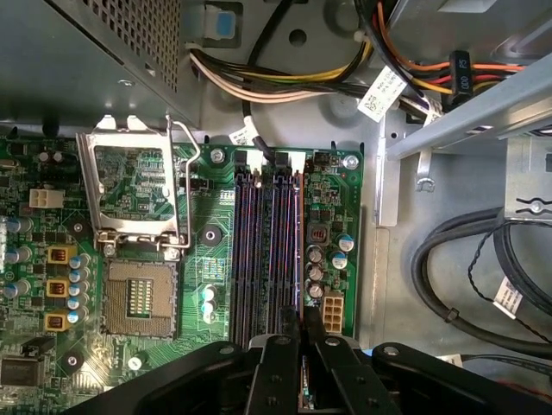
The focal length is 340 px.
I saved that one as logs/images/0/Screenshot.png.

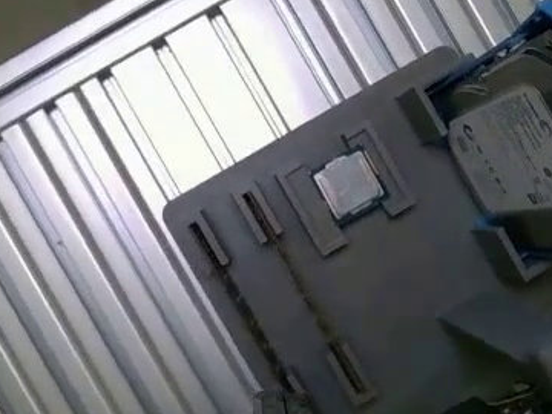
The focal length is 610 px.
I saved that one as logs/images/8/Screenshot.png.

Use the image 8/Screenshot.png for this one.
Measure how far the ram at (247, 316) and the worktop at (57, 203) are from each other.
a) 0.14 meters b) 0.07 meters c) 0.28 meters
a) 0.14 meters
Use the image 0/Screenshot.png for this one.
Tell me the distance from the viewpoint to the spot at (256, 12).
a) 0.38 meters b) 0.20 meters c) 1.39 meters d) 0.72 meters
b) 0.20 meters
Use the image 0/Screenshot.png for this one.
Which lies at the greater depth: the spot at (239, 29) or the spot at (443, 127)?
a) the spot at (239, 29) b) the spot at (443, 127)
a) the spot at (239, 29)
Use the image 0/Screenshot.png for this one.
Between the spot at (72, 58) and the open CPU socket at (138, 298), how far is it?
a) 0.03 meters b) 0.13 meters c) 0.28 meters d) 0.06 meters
b) 0.13 meters
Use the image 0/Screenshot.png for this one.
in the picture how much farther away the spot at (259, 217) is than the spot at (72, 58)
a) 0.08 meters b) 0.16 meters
a) 0.08 meters
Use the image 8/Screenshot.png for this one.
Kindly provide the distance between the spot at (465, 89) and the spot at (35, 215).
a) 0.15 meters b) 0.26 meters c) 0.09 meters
b) 0.26 meters
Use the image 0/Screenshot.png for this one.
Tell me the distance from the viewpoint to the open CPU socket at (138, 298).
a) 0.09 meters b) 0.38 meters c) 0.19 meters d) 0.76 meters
c) 0.19 meters
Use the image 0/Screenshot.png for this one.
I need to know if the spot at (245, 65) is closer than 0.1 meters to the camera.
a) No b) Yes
a) No
